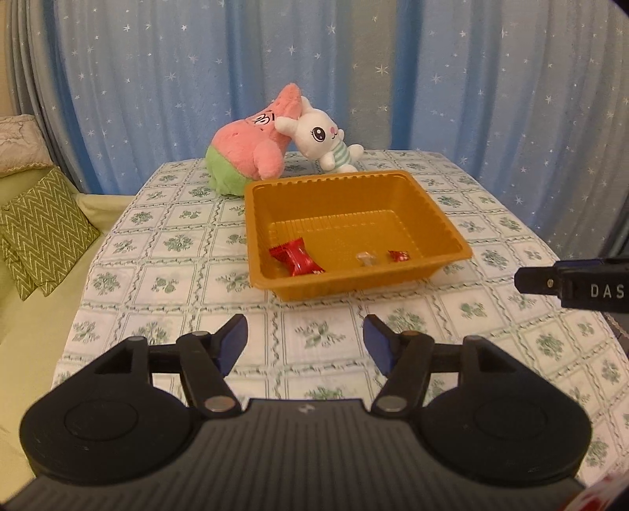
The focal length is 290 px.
### Is the spot at pixel <390, 243> nearer than 100 centimetres to the camera or not? Write 1 for yes and 0 for no.
1

### Is the spot at pixel <411, 179> nearer than 30 centimetres to the camera or not? Write 1 for yes and 0 for no.
0

### Is the spot at pixel <127, 120> nearer than 120 centimetres to the camera or not? Write 1 for yes and 0 for no.
1

